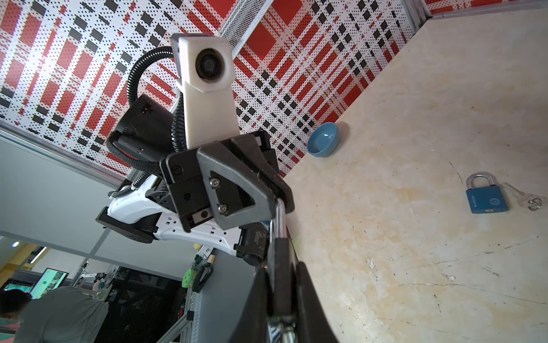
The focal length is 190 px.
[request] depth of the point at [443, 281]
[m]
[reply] roughly 0.288 metres
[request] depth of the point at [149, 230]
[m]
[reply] roughly 0.422 metres
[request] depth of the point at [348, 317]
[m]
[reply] roughly 0.357 metres
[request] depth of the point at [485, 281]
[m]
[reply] roughly 0.259 metres
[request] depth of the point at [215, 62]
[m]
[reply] roughly 0.141 metres
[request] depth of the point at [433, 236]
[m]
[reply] roughly 0.323 metres
